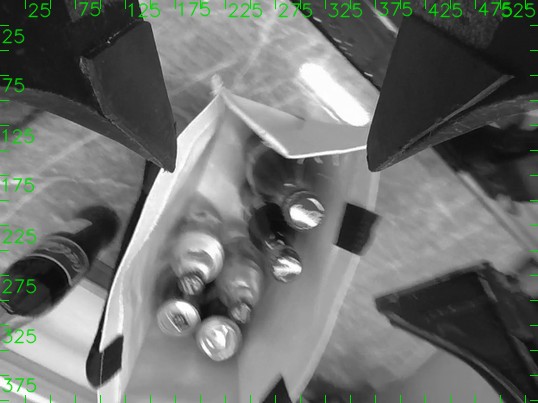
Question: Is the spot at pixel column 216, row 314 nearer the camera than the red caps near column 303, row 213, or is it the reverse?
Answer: The red caps near column 303, row 213

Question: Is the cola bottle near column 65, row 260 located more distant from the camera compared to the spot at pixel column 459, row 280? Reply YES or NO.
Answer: YES

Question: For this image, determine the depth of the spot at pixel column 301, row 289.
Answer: 13.6in

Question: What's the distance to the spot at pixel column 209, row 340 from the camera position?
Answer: 15.8in

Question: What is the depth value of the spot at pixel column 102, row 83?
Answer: 3.1in

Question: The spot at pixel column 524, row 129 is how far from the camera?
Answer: 16.0in

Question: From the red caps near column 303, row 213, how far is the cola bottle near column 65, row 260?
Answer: 10.8in

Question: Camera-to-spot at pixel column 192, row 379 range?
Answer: 14.9in

